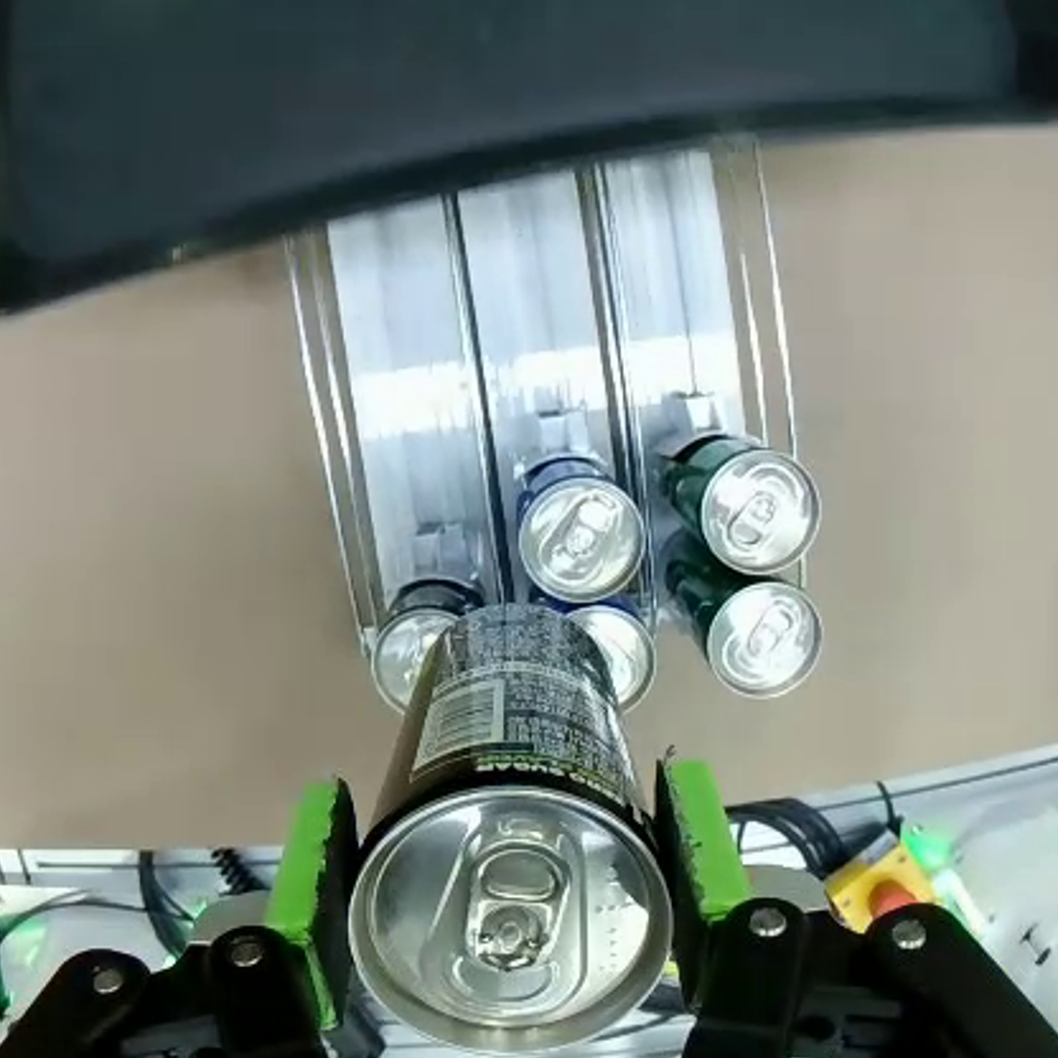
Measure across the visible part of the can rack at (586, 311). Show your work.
Actual size ~ 26.8 cm
Edge pixels: (322, 451), (787, 367)
Apparent size = sqrt((787 - 322)**2 + (451 - 367)**2) = 473 px
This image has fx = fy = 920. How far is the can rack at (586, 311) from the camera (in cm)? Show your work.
Depth = focal length * actual size / apparent size = 920 * 26.8 / 473 = 52.1 cm
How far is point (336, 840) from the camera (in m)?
0.138
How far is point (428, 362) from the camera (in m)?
0.493
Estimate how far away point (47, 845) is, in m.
0.595
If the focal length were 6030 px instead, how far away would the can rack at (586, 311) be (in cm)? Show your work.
Depth = focal length * actual size / apparent size = 6030 * 26.8 / 473 = 341.7 cm
